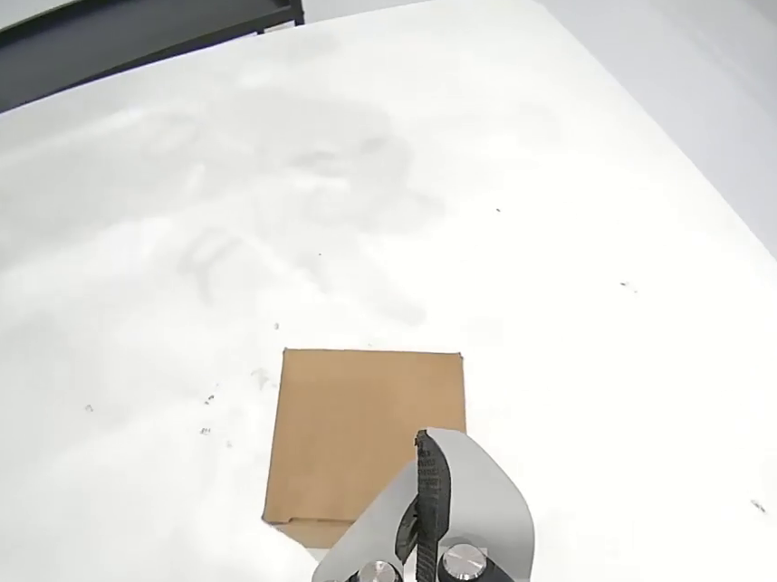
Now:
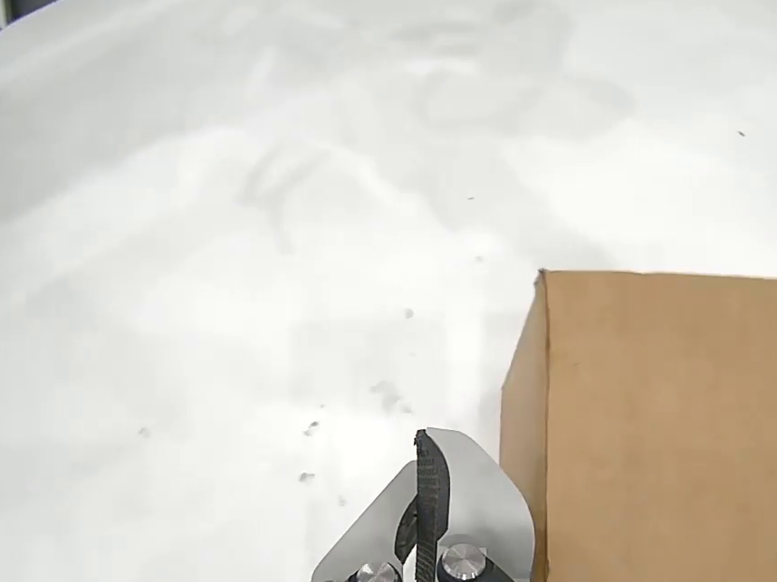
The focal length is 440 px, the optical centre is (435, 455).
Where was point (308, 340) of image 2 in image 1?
[222, 362]
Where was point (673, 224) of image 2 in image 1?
[471, 286]
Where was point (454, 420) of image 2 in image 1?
hidden
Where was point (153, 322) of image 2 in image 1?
[106, 351]
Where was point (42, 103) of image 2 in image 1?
[15, 191]
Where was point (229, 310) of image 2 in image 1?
[164, 342]
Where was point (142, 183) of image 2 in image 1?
[99, 255]
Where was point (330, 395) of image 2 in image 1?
[237, 397]
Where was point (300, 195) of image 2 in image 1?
[218, 266]
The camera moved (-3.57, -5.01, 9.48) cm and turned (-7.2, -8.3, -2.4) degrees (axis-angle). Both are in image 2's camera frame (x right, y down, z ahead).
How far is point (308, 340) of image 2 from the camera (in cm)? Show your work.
In image 1: (222, 362)
Lens distortion: small
Without the rotation = (222, 362) rotated by (7.2, 8.3, 2.4) degrees = (295, 302)
Parallax in y = 302 - 340 = -38 px
Pixels from centre = 302 - 455 = -153 px
Depth = (focal length · move down - pixels from centre · move ahead) / parallax = (440 · (-5.01) - (-153) · 9.48) / (-38) = (-2204.4 - (-1450.44)) / (-38) = -753.96 / (-38) = 19.8 cm
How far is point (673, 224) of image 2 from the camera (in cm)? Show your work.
In image 1: (471, 286)
Lens distortion: too large to triangulate
Depth by eye ≈ 19.5 cm
